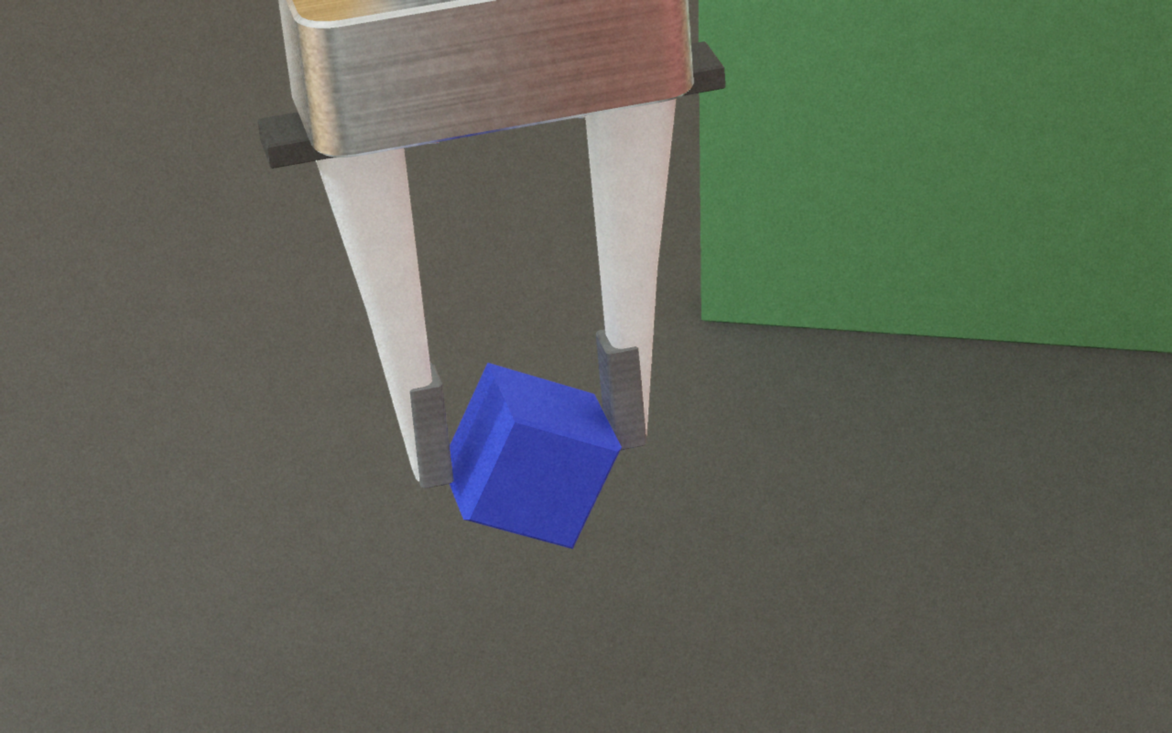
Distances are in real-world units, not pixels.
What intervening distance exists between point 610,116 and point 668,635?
1441 millimetres

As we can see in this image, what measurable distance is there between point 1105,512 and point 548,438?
5.064 ft

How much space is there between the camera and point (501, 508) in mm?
747

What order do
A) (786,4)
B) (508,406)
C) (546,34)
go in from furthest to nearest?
(786,4)
(508,406)
(546,34)

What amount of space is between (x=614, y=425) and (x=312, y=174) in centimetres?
192.7

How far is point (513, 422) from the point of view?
737 millimetres

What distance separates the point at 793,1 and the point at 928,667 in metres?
0.511

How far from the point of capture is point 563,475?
2.450 feet

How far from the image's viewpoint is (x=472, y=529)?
7.345 ft

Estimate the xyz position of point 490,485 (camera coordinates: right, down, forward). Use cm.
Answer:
(-2.3, 2.9, 74.3)

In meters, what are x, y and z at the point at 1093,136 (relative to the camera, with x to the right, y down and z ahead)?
(0.377, -0.170, 2.297)

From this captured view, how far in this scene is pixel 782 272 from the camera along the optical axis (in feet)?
7.907

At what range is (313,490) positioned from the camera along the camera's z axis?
2283 millimetres

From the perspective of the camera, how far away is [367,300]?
0.724 metres

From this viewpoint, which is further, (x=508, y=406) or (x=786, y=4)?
(x=786, y=4)

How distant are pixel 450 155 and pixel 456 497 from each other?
1.937 m

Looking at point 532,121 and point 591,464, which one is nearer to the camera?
point 532,121

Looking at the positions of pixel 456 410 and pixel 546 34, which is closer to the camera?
pixel 546 34

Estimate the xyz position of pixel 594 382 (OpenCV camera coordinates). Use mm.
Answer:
(7, 12, 2388)

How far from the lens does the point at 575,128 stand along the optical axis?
270.9 cm

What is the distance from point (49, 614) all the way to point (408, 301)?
4.912 feet

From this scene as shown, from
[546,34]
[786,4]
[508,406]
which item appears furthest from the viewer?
[786,4]

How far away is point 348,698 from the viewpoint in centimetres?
208.8
